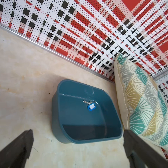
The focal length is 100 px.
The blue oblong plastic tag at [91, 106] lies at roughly 15.3in from the camera.
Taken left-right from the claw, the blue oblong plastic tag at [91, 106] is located 2.2in to the right.
